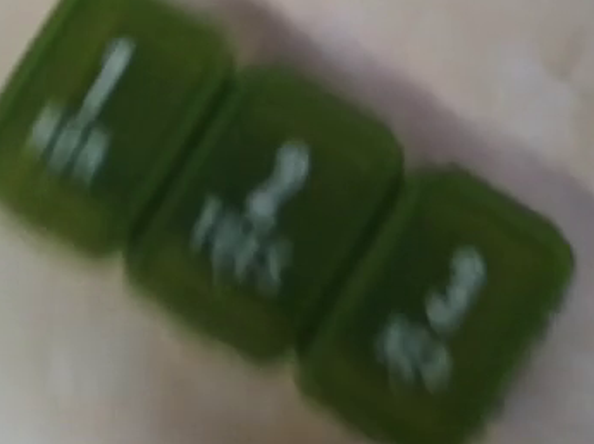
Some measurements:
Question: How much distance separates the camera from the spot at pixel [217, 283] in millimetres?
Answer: approx. 126 mm

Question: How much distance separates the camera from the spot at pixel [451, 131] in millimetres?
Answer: approx. 154 mm

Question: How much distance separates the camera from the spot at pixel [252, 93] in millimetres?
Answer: approx. 127 mm

